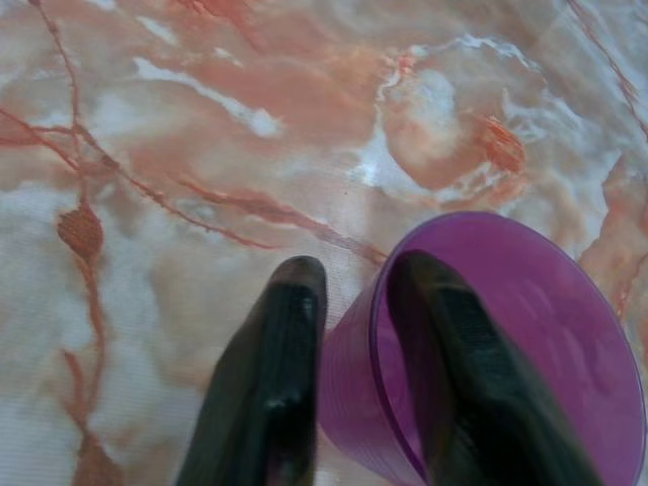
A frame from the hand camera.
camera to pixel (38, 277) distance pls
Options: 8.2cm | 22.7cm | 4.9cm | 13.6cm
13.6cm
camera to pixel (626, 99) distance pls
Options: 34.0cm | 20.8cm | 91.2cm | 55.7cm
34.0cm
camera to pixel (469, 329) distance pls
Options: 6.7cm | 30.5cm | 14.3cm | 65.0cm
6.7cm
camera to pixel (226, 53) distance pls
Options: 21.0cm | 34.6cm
21.0cm
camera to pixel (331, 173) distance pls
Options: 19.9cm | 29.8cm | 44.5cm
19.9cm
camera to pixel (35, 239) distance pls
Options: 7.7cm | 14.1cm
14.1cm
